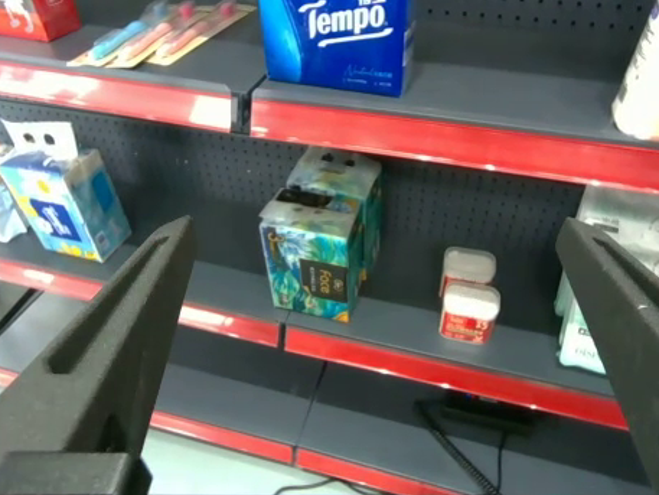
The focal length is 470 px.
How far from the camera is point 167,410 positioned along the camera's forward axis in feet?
3.227

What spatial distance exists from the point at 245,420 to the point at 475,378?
0.507 meters

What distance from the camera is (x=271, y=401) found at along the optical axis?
101.1cm

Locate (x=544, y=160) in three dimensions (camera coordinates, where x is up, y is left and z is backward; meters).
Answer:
(0.083, -0.207, -0.447)

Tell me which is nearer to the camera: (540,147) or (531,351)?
(540,147)

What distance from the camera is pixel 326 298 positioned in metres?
0.729

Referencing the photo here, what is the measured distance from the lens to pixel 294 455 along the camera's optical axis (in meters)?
0.940

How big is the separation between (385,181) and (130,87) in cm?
45.5

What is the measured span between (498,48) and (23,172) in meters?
0.731

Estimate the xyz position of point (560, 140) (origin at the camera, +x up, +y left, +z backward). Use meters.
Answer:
(0.100, -0.218, -0.437)

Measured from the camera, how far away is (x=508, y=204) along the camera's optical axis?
80.7 centimetres

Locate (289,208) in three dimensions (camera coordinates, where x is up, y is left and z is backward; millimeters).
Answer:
(56, 56, -681)

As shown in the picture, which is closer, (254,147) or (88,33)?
(88,33)

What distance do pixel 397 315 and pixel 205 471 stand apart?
21.94 inches

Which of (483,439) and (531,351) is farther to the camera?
(483,439)

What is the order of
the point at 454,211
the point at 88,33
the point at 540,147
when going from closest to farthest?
the point at 540,147, the point at 88,33, the point at 454,211

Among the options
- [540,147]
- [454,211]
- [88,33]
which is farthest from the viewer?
[454,211]

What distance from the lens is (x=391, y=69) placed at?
48.4 cm

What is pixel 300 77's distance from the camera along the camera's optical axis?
521 millimetres

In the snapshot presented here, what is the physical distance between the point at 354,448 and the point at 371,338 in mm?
333

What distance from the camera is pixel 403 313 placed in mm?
773

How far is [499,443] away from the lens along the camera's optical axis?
3.132 feet

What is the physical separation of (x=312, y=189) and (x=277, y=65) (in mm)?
226
